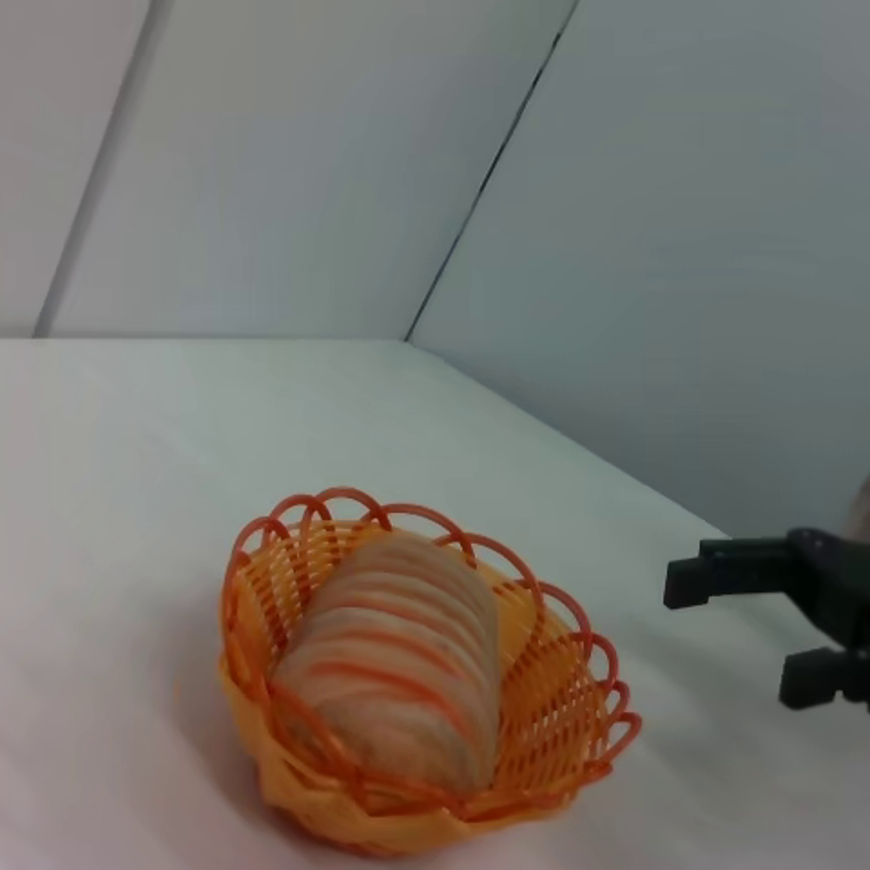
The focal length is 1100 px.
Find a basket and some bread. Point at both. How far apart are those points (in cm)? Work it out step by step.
Basket: at (564, 725), depth ~ 36.7 cm
Bread: at (390, 657), depth ~ 33.0 cm
Difference in the image plane ~ 6.5 cm
Depth difference = 36.7 - 33.0 = 3.7 cm
Straight-line distance = sqrt(difference in the image plane**2 + depth difference**2) = sqrt(6.5**2 + 3.7**2) = 7.5 cm
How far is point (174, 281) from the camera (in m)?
0.608
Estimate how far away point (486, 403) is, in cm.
83.2
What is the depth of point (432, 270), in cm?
85.7
